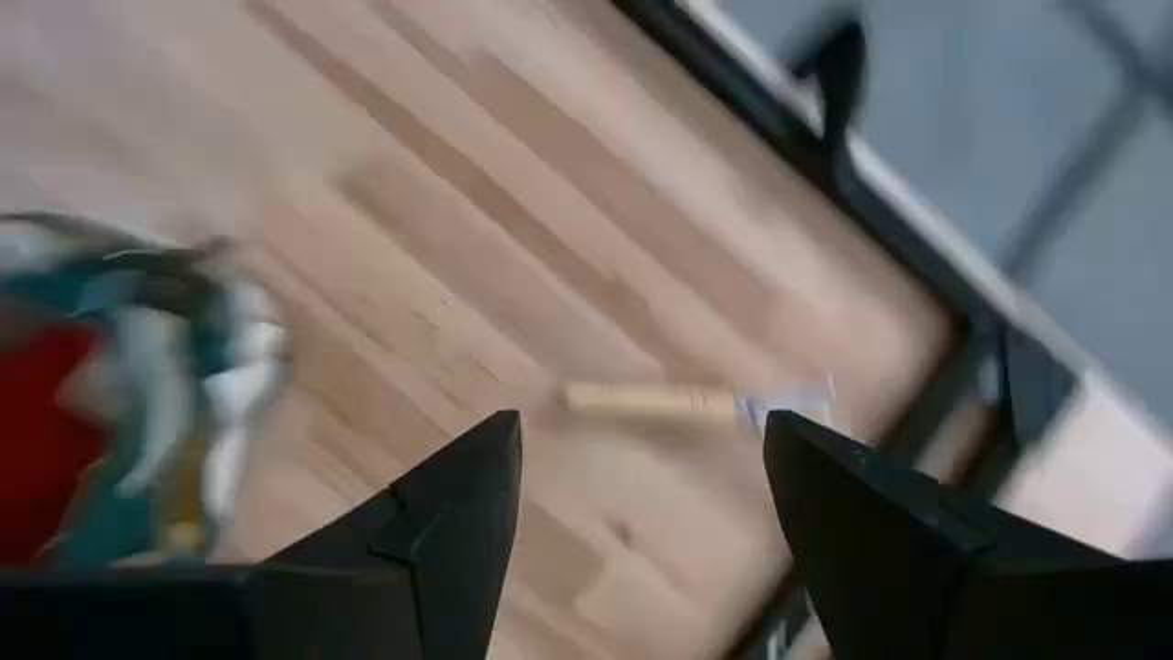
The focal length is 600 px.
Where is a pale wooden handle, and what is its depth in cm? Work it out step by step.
Pixel: (673, 404)
Edges: (565, 400), (739, 406)
Size in pixels = √((739 - 565)² + (406 - 400)²) = 174 px
Actual size ≈ 10.2 cm
Distance = focal length × actual size / size in pixels = 600 × 10.2 / 174 = 35.2 cm
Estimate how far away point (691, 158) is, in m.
0.349
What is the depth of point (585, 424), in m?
0.333
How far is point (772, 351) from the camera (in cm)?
35.2
